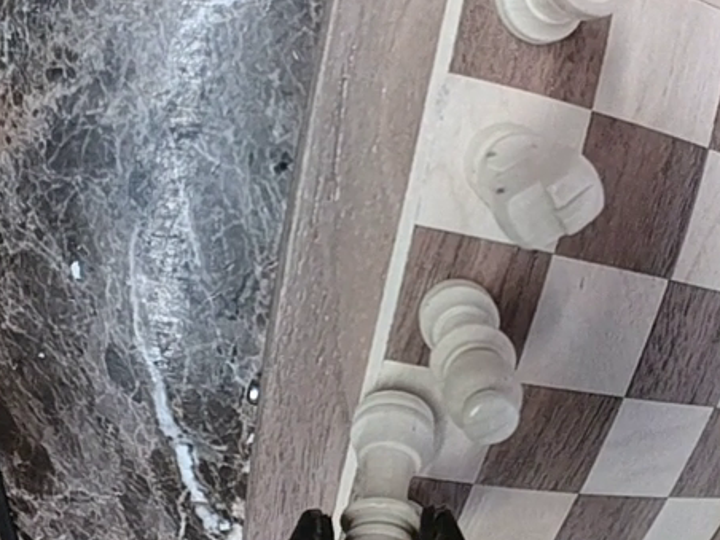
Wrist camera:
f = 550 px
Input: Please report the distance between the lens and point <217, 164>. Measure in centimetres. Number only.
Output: 13.0
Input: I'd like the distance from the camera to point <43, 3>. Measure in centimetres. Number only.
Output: 11.6
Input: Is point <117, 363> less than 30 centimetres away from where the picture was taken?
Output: yes
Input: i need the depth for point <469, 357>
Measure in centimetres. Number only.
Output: 8.2
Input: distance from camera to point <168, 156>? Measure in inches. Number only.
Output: 5.1
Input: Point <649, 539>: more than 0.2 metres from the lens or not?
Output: no
